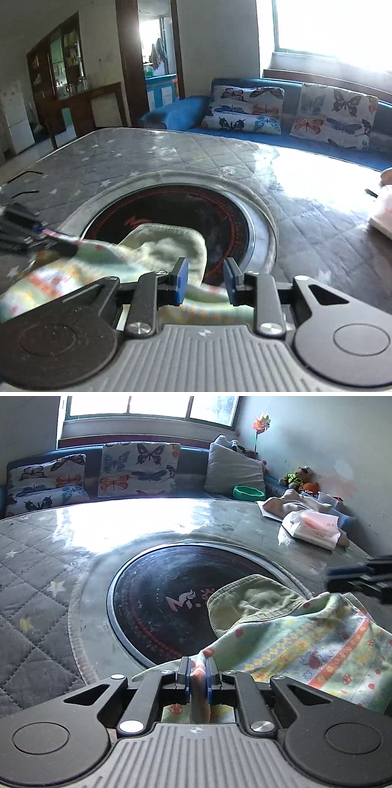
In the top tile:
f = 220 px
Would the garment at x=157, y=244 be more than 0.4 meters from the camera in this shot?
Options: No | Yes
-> No
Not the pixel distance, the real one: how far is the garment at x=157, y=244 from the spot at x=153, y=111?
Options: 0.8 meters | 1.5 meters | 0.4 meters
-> 1.5 meters
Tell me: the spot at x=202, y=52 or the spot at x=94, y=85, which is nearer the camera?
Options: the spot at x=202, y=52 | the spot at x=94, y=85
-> the spot at x=202, y=52
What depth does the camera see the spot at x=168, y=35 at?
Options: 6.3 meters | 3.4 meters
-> 3.4 meters
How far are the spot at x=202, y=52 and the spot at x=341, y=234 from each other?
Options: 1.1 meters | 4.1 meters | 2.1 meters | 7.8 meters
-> 2.1 meters
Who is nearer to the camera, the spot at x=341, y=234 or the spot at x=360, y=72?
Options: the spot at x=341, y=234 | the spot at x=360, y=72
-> the spot at x=341, y=234
